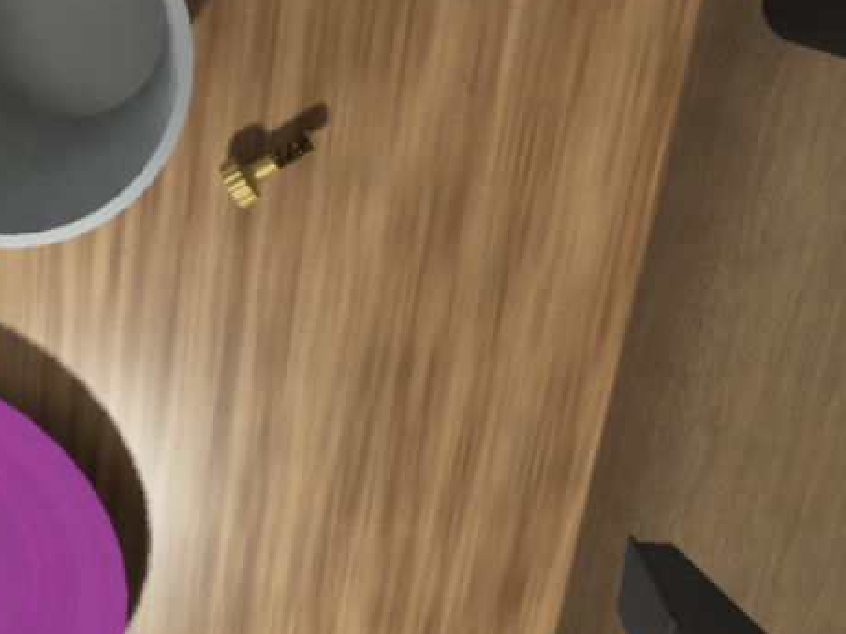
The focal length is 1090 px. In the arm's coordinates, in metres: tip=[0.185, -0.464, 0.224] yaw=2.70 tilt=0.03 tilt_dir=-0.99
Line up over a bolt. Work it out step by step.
Bolt: pixel (263, 168)
Spot straight below the gripper: (260, 179)
Gap right in the image ≈ 0.001 m
Gap up in the image ≈ 0.004 m
Image right, in the arm's axes = (cos(yaw), sin(yaw)) = (cos(2.70), sin(2.70)) = (-0.904, 0.427)
Image up, in the arm's axes = (-sin(yaw), cos(yaw)) = (-0.427, -0.904)
Move = gap right × image right + gap up × image up = 0.001 × (-0.904, 0.427) + 0.004 × (-0.427, -0.904) = (-0.003, -0.003) m
New position = tip + move = (0.185, -0.464) + (-0.003, -0.003) = (0.182, -0.467) m
Length of the move = √((-0.003)² + (-0.003)²) = 0.004 m
Lined up before moving (within 0.02 m)? 0.004 < 0.02, so yes
